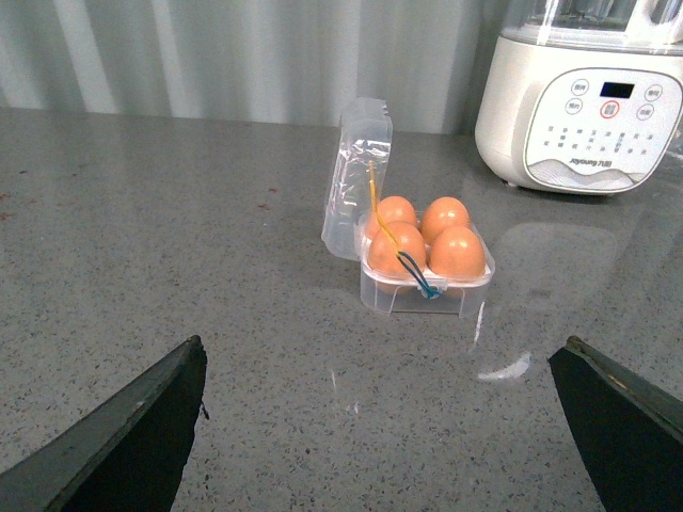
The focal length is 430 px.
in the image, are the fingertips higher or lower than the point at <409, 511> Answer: higher
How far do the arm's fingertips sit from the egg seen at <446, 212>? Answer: approx. 10.3 inches
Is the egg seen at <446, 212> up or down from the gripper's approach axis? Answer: down
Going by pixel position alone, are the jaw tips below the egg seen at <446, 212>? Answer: yes
